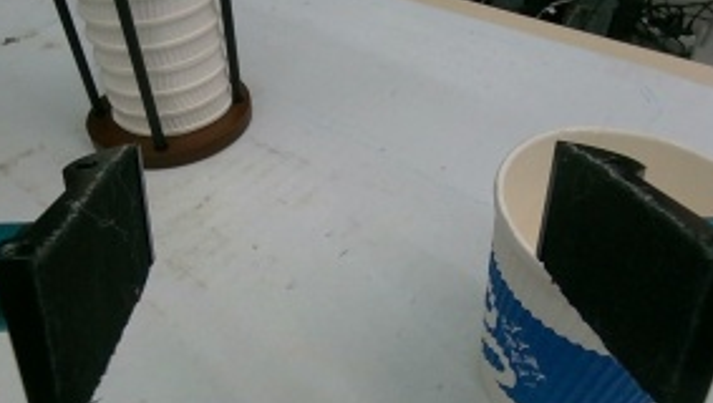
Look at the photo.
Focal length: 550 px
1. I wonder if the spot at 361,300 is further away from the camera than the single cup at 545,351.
yes
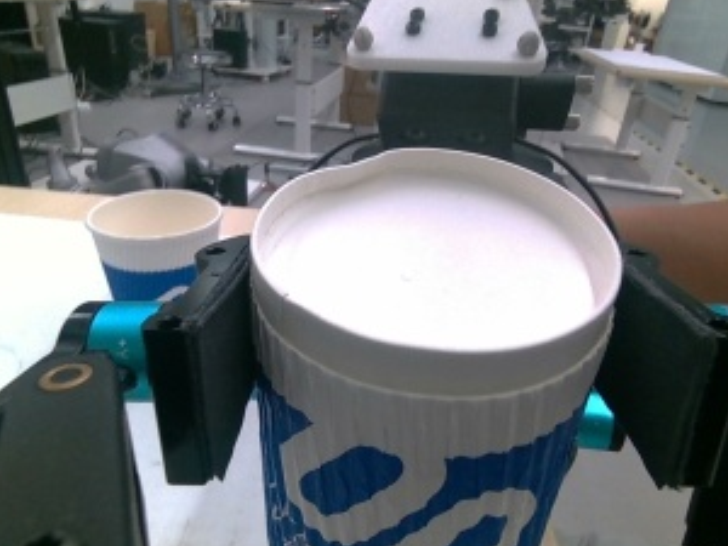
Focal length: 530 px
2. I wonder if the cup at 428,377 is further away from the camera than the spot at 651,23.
no
